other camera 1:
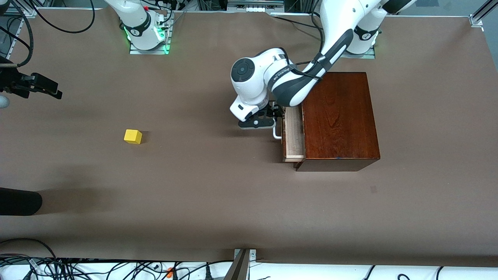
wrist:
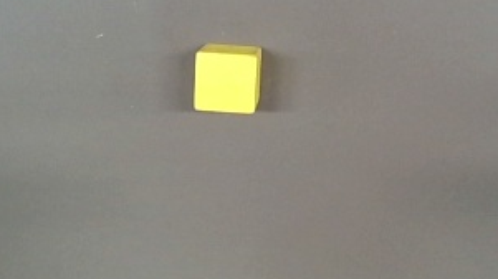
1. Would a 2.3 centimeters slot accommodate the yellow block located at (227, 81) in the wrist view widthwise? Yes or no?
No.
